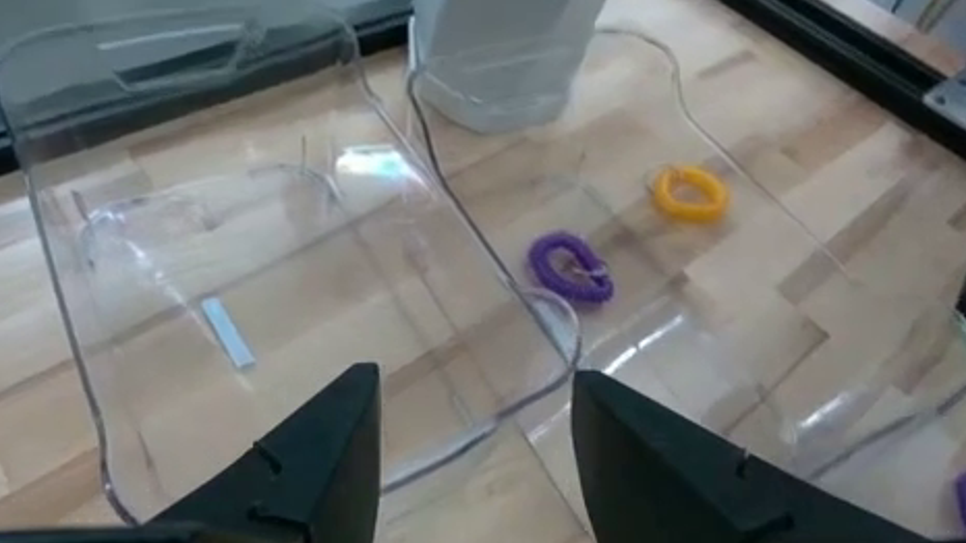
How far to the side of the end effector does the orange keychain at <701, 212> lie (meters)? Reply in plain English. I'd say 0.177 metres to the right.
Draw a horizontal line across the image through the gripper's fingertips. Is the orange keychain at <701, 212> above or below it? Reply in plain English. The orange keychain at <701, 212> appears above the gripper's fingertips in the image.
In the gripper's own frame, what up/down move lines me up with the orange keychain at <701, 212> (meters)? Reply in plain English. Move 0.056 metres down.
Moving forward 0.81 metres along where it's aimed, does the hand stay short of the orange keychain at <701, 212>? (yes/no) no
